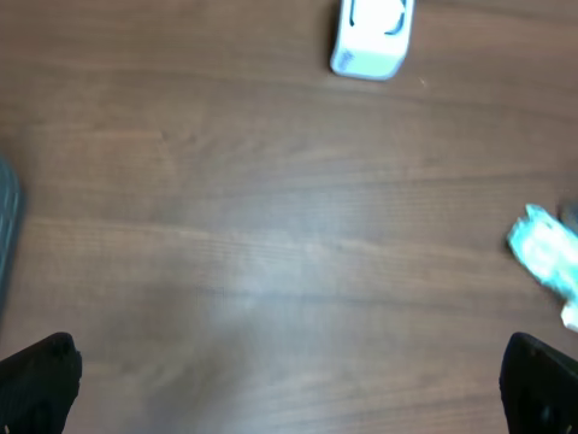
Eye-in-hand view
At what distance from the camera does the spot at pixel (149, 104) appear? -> 50.0 cm or so.
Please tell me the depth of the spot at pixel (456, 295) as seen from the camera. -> 51.1 cm.
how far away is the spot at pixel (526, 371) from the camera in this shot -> Its depth is about 8.8 cm.
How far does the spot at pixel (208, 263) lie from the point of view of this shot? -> Approximately 47.1 cm.
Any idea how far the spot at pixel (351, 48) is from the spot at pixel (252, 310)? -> Estimated: 35.0 cm.
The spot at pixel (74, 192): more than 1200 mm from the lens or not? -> No
